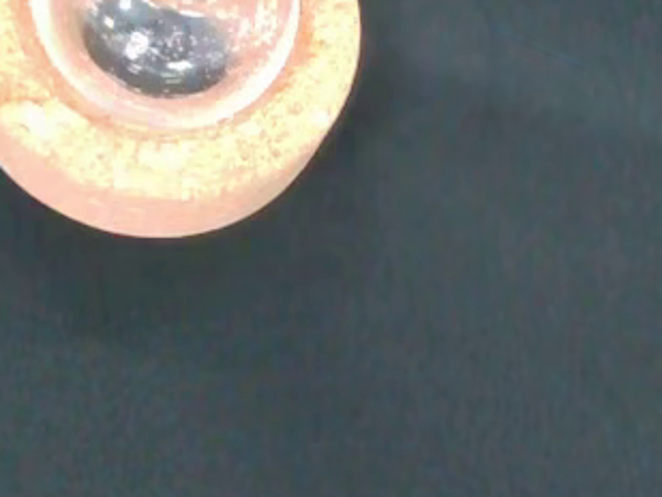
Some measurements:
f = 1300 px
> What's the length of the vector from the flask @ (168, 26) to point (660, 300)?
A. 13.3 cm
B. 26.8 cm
A. 13.3 cm
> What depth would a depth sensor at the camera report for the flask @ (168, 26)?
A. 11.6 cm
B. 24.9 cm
B. 24.9 cm
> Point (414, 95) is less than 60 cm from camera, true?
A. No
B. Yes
B. Yes
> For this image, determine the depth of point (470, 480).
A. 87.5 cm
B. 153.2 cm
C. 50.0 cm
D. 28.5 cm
D. 28.5 cm
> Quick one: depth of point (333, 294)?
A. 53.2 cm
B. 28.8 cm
B. 28.8 cm
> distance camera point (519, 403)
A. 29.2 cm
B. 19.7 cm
A. 29.2 cm
